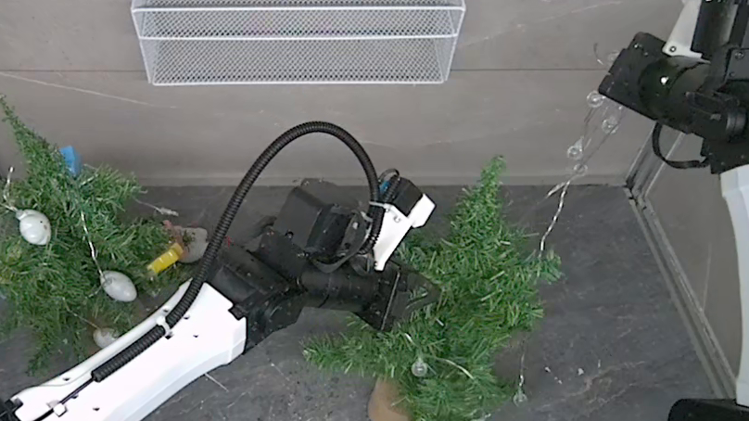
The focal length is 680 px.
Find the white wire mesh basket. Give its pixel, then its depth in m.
(210, 35), 0.899 m
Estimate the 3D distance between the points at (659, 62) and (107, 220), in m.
0.588
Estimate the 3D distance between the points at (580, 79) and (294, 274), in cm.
74.3
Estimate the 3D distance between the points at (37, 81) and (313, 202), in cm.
70.9
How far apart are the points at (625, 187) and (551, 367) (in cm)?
45.9
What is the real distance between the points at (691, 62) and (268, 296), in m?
0.431
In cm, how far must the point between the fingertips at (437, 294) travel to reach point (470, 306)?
4.1
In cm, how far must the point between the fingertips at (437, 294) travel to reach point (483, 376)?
9.8
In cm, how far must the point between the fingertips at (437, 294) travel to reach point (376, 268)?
10.4
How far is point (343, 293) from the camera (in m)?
0.652
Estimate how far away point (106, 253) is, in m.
0.798
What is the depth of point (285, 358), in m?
1.007
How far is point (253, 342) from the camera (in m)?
0.577
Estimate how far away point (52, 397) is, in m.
0.470
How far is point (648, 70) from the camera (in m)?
0.641
